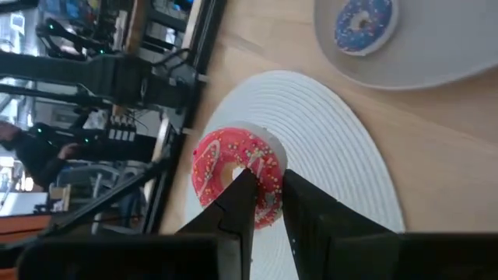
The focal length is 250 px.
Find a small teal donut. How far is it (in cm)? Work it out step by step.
Position in the image: (367, 19)
Edges: (335, 28), (394, 28)
Span in the image = 394 − 335 = 59 px
Real span ≈ 4.4 cm
Depth = focal length × real span ÷ span in the image = 250 × 4.4 ÷ 59 = 18.6 cm
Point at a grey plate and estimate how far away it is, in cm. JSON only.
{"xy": [440, 50], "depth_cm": 15.6}
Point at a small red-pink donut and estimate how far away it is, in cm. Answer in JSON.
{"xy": [241, 146], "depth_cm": 10.7}
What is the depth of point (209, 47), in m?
0.458
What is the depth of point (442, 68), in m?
0.152
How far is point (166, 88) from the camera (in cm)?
45.2
